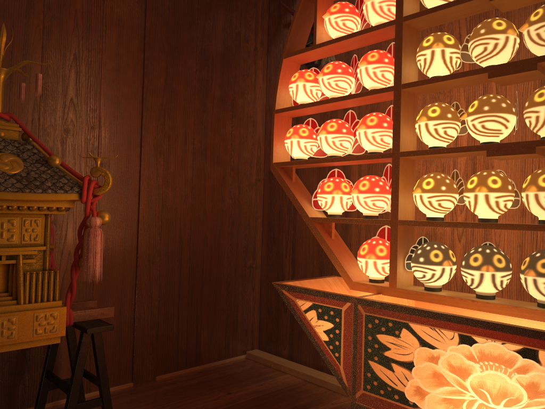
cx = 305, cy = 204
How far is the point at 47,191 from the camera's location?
1.55 meters

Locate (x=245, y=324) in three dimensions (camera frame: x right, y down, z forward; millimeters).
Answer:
(-365, 727, 2849)

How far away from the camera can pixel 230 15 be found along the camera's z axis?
2758mm

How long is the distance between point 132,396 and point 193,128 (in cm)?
139

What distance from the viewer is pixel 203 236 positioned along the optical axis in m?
2.63

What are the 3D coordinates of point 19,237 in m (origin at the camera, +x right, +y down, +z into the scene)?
(-0.97, 0.11, 1.59)

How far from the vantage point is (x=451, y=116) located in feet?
4.68

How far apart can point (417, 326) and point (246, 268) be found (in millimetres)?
1680

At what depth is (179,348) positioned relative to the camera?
253cm

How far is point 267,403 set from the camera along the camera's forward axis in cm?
217

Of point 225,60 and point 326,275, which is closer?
point 326,275

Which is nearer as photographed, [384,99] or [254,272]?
[384,99]

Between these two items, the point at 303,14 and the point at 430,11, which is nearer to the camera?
the point at 430,11

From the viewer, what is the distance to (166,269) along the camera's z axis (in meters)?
2.47

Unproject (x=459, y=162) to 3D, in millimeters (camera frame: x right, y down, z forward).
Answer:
(669, -184, 2041)

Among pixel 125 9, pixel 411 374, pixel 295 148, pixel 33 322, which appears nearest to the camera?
pixel 411 374

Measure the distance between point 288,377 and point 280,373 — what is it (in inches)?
3.3

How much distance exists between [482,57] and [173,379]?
6.87ft

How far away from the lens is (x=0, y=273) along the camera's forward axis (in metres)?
1.57

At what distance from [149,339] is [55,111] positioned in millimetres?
1185

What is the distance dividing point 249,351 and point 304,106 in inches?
64.8

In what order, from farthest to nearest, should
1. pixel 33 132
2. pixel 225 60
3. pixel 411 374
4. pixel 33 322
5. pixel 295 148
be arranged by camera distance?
pixel 225 60, pixel 33 132, pixel 295 148, pixel 33 322, pixel 411 374

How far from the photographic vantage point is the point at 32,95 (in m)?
2.02
